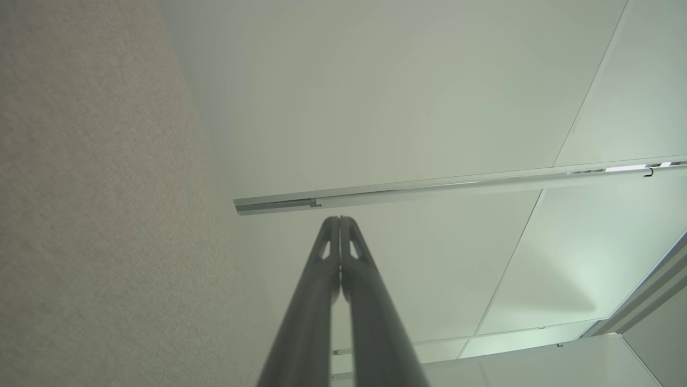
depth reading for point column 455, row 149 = 77.4 centimetres
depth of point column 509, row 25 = 58.4 centimetres
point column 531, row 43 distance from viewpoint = 61.0 centimetres
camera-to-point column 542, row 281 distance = 121.2 centimetres
